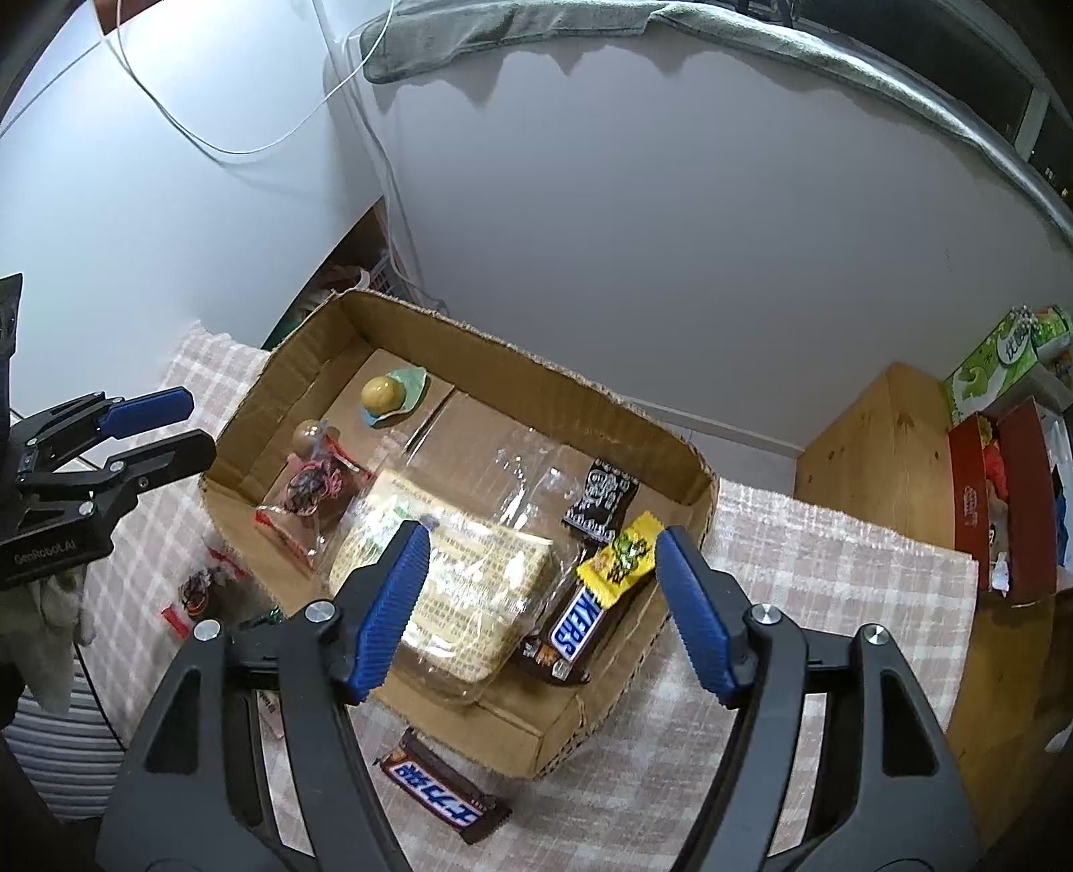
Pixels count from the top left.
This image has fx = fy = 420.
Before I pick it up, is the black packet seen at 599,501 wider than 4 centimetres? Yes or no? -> No
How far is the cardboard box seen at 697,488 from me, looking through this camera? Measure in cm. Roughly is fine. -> The depth of the cardboard box seen at 697,488 is 19 centimetres.
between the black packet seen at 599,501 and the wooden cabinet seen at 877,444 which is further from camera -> Checking the black packet seen at 599,501 against the wooden cabinet seen at 877,444, the farther from the camera turns out to be the wooden cabinet.
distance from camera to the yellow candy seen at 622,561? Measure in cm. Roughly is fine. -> In this image, the depth of the yellow candy seen at 622,561 is roughly 19 centimetres.
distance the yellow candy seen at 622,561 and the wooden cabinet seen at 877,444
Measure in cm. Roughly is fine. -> Going straight from the yellow candy seen at 622,561 to the wooden cabinet seen at 877,444 covers 64 centimetres.
